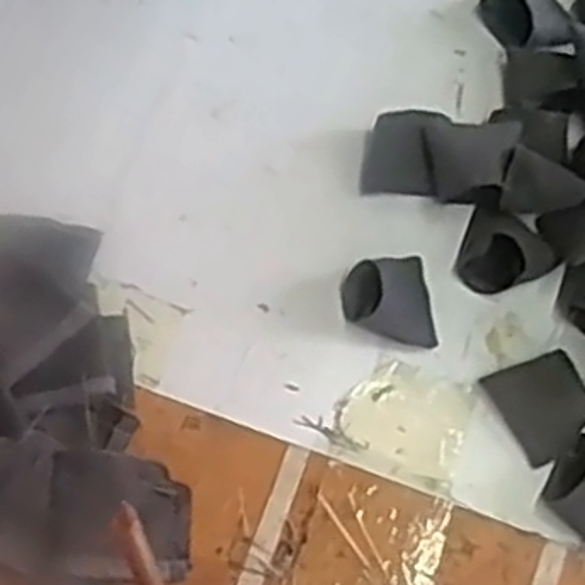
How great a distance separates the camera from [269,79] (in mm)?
499

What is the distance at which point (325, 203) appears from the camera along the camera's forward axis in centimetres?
47.4

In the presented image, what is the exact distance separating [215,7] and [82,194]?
0.120 m

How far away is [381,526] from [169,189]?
0.595 ft

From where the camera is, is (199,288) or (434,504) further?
(199,288)

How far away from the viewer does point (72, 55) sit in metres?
0.495

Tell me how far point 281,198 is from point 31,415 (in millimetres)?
155

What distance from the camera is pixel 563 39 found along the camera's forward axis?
491mm

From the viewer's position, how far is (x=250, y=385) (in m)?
0.437

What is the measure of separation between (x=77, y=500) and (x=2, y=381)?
0.183ft

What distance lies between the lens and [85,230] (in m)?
0.457

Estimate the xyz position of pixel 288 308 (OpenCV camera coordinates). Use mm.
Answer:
(-2, 7, 453)

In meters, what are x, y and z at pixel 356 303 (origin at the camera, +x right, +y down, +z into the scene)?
(0.027, 0.005, 0.445)

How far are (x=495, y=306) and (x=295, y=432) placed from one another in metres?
0.108

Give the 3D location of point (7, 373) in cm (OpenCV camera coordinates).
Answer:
(-11.2, 3.2, 39.6)

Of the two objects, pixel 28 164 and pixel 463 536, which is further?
pixel 28 164

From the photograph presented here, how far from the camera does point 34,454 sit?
0.382m

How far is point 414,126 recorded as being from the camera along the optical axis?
0.467m

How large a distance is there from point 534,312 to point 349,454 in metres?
0.108

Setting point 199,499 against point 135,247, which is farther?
point 135,247

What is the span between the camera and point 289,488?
0.408m
